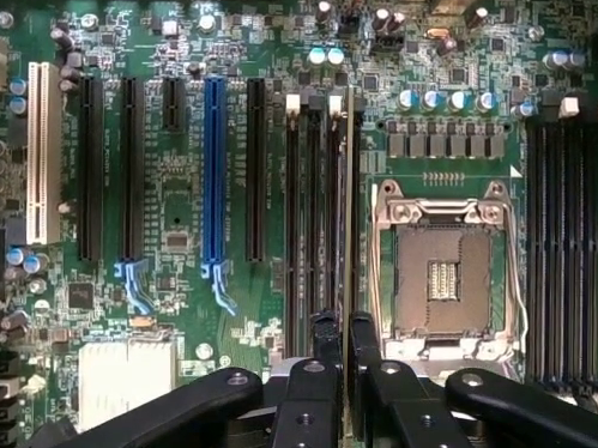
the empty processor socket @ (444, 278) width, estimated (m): 0.048
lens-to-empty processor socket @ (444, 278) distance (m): 0.241
